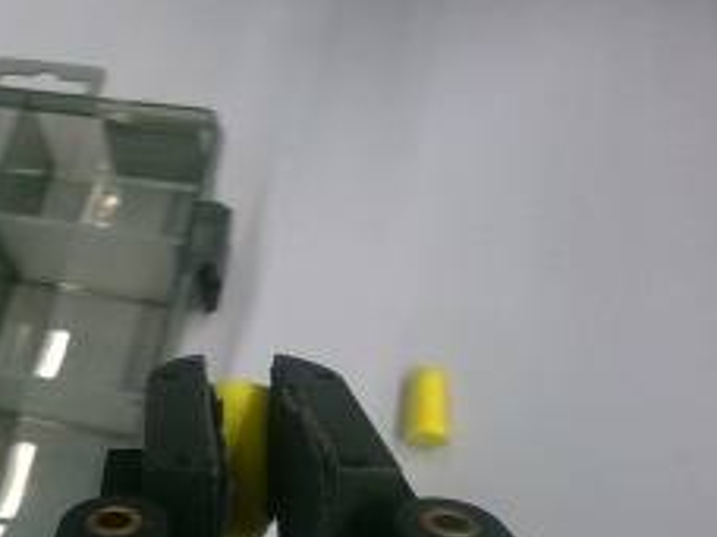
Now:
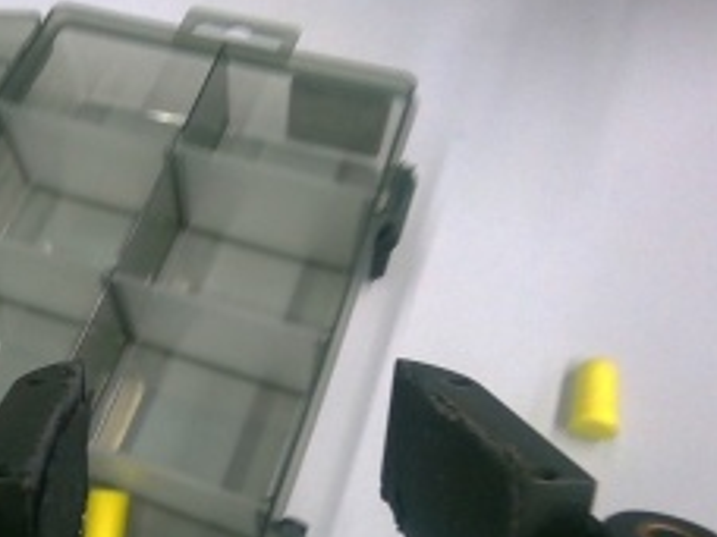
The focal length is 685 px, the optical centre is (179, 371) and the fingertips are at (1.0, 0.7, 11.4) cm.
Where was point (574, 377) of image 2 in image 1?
[409, 389]
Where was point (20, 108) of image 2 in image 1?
out of view
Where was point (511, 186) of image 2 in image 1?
[336, 197]
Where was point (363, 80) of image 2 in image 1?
[169, 116]
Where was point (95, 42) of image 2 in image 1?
out of view
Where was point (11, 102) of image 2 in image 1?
out of view
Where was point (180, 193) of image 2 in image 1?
[5, 252]
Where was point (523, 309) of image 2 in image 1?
[357, 322]
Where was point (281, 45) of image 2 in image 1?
[87, 90]
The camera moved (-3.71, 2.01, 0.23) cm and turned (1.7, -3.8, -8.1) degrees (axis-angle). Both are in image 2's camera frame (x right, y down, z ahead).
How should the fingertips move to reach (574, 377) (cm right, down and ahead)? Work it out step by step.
Match in image 1: (409, 389)
Lens distortion: small
With the camera's turn undone = (409, 389) rotated by (-1.7, 3.8, 8.1) degrees = (455, 446)
Parallax in x = 455 − 574 = -119 px
Pixels from centre = 455 − 179 = 276 px
Depth = (focal length × move right − pixels from centre × move ahead) / parallax = (685 × (-3.71) − 276 × 0.23) / (-119) = (-2541.35 − 63.48) / (-119) = -2604.83 / (-119) = 21.9 cm
Right of the camera = (x − centre x) × depth / focal length = (574 − 179) × 21.9 / 685 = 12.6 cm
Down from the camera = (y − centre y) × depth / focal length = (377 − 371) × 21.9 / 685 = 0.2 cm
Offset = (right, down, depth) − fingertips = (12.6, 0.2, 21.9) − (1.0, 0.7, 11.4) = (11.6, -0.5, 10.5) cm
Is that point where the fingertips would close? no
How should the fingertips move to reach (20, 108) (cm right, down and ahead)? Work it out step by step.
Match in image 1: out of view, so can't triangulate
Depth ≈ 22.3 cm
Right of the camera = (x − centre x) × depth / focal length = (20 − 179) × 22.3 / 685 = -5.2 cm
Down from the camera = (y − centre y) × depth / focal length = (108 − 371) × 22.3 / 685 = -8.6 cm
Offset = (right, down, depth) − fingertips = (-5.2, -8.6, 22.3) − (1.0, 0.7, 11.4) = (-6.2, -9.3, 10.9) cm
Is that point where the fingertips would close? no
